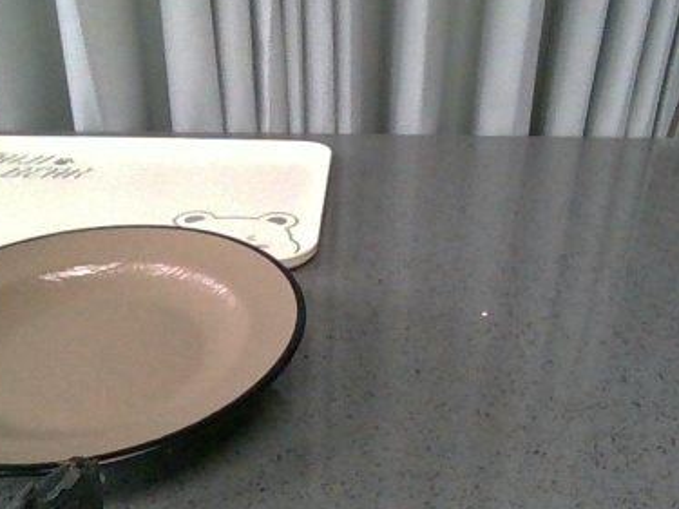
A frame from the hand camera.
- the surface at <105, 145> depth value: 75.4 centimeters.
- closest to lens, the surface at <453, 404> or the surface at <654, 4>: The surface at <453, 404>.
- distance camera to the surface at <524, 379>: 39.8 centimeters.
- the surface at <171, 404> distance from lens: 33.5 centimeters.
